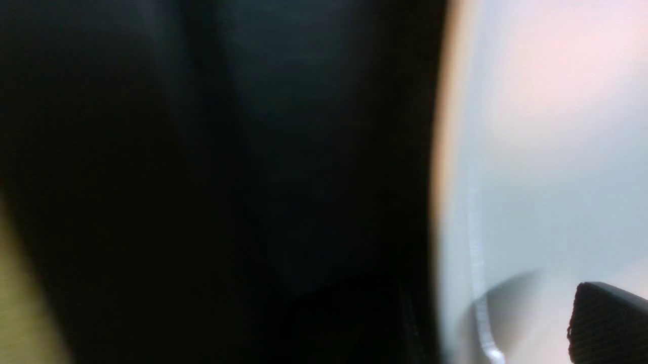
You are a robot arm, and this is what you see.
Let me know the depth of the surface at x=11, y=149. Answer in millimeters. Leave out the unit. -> 72
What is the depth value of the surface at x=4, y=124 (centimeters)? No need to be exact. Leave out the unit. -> 7
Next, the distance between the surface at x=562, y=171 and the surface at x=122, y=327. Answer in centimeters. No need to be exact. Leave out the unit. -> 11
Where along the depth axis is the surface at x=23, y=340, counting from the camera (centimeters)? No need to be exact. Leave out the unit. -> 8
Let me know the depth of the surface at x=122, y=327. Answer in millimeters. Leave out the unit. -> 87
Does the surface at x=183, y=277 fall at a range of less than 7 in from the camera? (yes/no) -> Yes.
